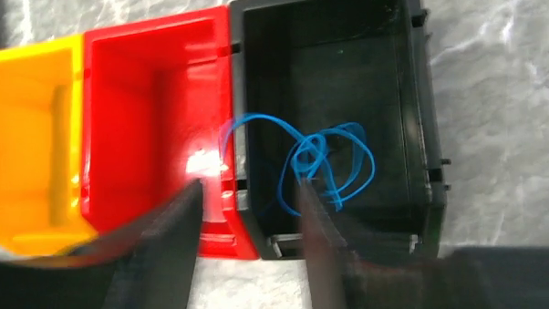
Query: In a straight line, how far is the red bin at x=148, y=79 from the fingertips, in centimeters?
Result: 21.7 centimeters
